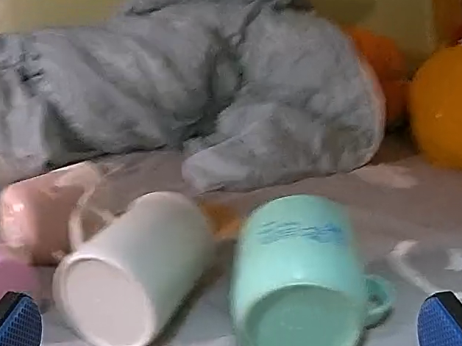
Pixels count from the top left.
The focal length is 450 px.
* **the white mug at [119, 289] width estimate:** 7.3 cm
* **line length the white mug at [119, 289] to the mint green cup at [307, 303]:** 11.3 cm
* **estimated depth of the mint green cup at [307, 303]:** 24.5 cm
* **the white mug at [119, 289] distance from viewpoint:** 26.3 cm
